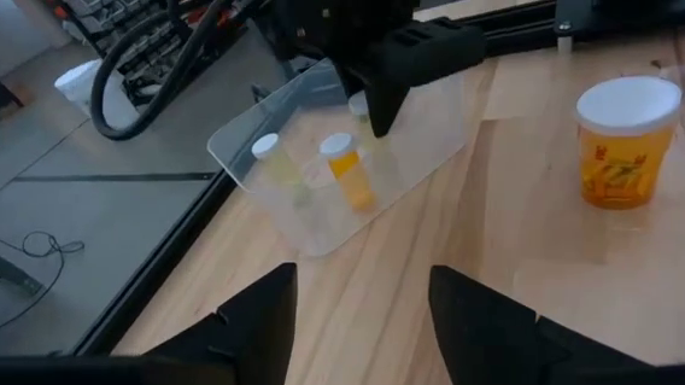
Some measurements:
### Seen from the camera, is the motion left or right when the hand shifts sideways from where the bottle at (339, 146) is to where the round white cap at (631, 104) is?
Right

### If the round white cap at (631, 104) and the bottle at (339, 146) were packed into a tray keeping their left-to-right order from the photo, which end would the bottle at (339, 146) go in, right or left?
Left

